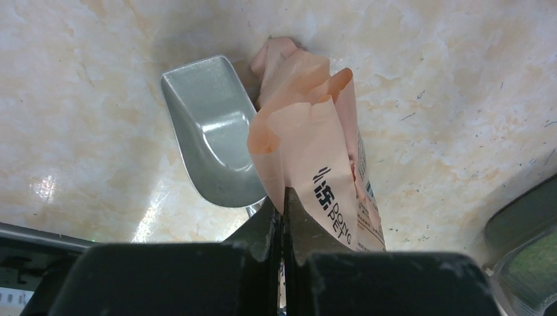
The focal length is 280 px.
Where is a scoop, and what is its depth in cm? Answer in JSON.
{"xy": [210, 138], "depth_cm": 27.1}
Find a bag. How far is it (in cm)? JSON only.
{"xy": [315, 151], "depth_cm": 14.9}
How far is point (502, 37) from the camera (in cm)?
26.6
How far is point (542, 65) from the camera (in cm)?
28.9
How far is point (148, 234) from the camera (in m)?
0.328
